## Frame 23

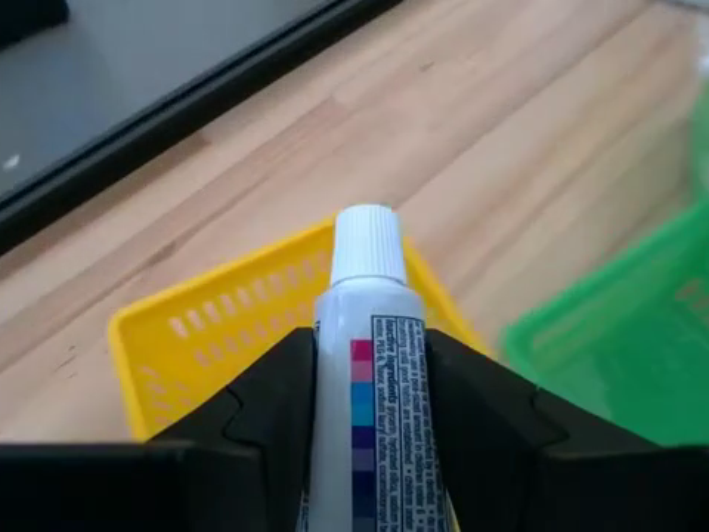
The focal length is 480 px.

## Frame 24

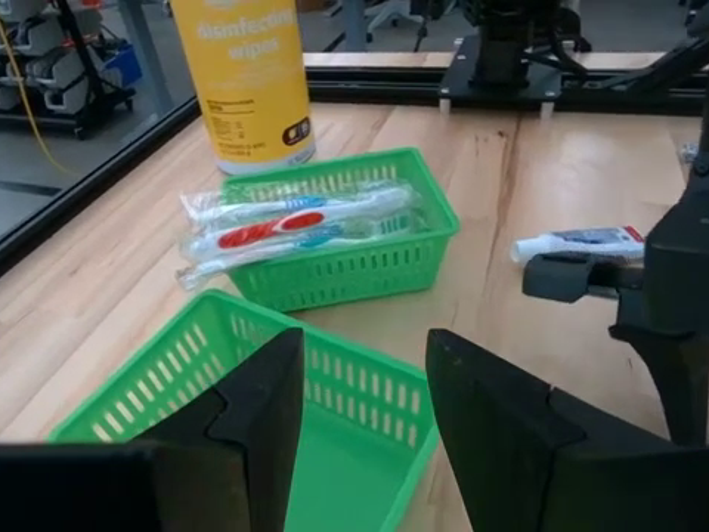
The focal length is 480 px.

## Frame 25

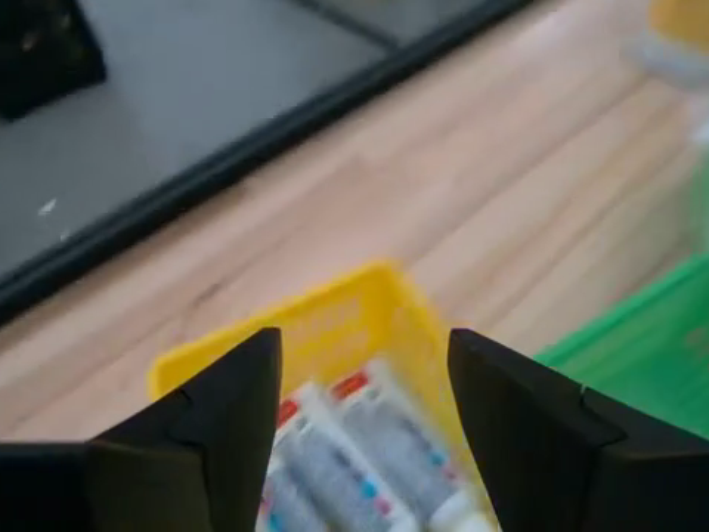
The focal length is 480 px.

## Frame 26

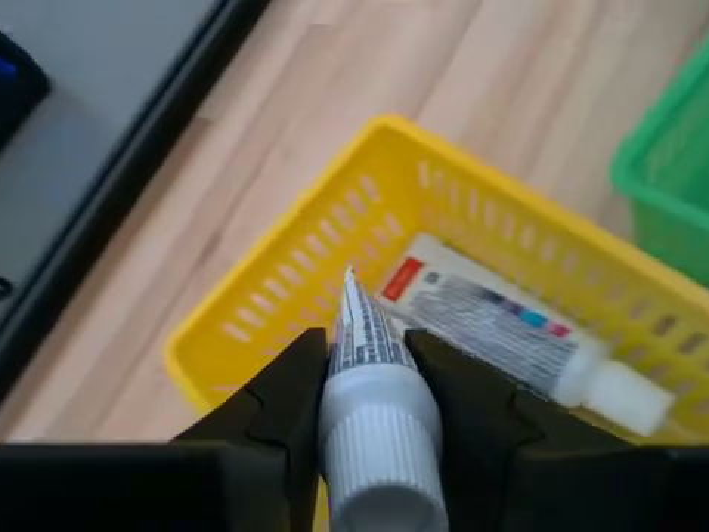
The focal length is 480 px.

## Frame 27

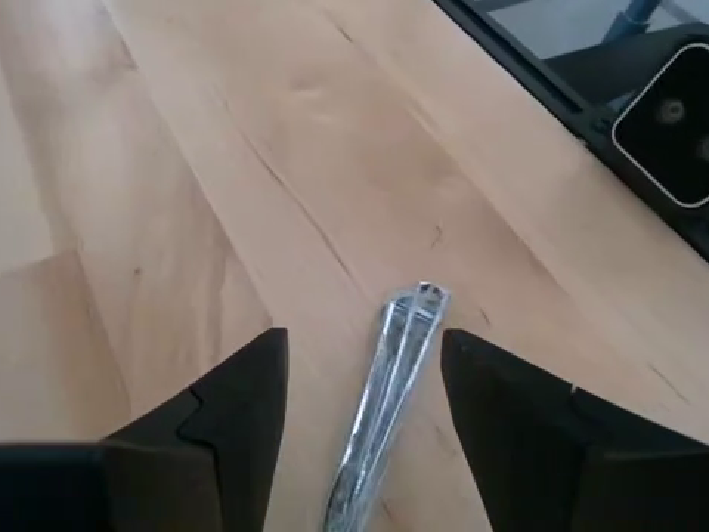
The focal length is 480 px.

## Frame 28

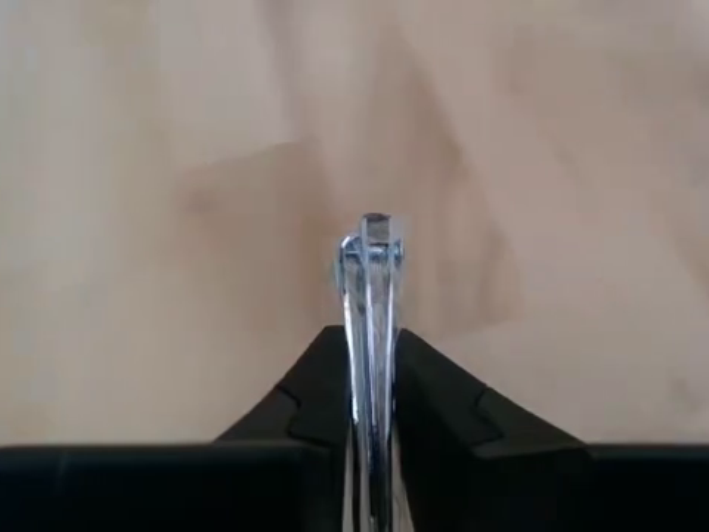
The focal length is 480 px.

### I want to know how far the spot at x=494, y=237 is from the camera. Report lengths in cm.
14.0

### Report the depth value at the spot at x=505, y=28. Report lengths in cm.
17.2

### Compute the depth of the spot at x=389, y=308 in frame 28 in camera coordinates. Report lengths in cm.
11.6

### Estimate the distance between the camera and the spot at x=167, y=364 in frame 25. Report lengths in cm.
18.7

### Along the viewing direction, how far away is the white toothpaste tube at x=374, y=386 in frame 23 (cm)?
8.8

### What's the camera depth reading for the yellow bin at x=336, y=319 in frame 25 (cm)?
22.0

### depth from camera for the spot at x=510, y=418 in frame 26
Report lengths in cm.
6.6

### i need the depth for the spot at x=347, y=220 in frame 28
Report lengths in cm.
14.3

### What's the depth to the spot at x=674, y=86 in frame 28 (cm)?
16.0

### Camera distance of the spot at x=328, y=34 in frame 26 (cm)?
26.9

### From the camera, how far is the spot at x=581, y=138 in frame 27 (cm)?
20.4

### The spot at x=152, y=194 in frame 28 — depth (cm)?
14.9

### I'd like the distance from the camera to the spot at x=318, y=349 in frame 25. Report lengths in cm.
22.7

